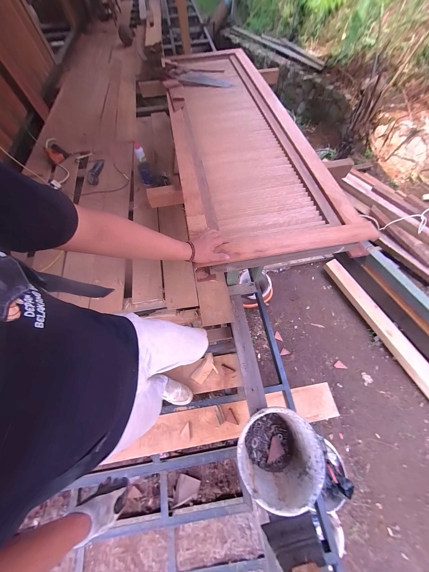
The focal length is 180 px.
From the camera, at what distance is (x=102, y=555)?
109.4 cm

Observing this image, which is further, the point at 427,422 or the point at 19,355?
the point at 427,422

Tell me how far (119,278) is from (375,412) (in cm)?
193.3

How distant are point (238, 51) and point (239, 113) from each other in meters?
0.717

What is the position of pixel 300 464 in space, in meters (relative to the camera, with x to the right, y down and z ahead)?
(0.320, 0.666, 0.675)

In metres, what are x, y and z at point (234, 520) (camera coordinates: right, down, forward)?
(0.125, 1.439, 1.107)

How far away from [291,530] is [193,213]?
117.5 centimetres

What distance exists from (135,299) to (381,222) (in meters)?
2.331

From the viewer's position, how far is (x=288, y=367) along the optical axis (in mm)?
1481

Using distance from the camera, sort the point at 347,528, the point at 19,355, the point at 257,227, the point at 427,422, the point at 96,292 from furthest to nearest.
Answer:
the point at 427,422
the point at 347,528
the point at 257,227
the point at 96,292
the point at 19,355

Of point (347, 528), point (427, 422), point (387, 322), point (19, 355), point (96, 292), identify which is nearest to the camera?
point (19, 355)

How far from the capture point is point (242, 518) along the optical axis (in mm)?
1104

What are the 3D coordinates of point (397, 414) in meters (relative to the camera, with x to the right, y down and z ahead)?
(1.245, 0.871, 1.226)

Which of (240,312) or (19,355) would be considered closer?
(19,355)

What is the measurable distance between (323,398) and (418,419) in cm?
69.5

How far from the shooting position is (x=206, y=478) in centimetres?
118.9

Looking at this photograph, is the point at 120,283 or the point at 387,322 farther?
the point at 387,322

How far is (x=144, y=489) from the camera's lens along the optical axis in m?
1.210

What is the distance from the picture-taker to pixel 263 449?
74.0cm

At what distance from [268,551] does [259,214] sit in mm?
1147

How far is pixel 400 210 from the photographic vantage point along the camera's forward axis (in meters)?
1.681

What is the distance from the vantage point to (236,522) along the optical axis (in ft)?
3.619

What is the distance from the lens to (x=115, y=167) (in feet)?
4.911
